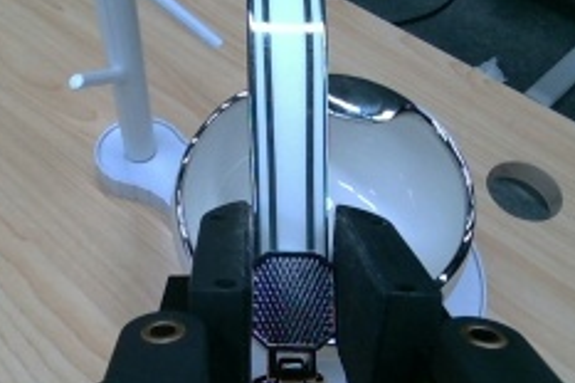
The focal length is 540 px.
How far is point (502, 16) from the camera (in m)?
1.497
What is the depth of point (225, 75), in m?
0.406
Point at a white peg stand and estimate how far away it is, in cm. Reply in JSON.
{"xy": [122, 72], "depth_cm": 28.0}
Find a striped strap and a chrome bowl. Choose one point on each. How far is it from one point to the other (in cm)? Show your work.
Striped strap: at (285, 109), depth ≈ 10.3 cm
Chrome bowl: at (368, 169), depth ≈ 27.4 cm
Offset across the image ≈ 5.5 cm
Depth offset = 27.4 - 10.3 = 17.1 cm
Straight-line distance = sqrt(offset across the image^2 + depth offset^2) = sqrt(5.5^2 + 17.1^2) = 18.0 cm
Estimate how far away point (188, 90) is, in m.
0.396
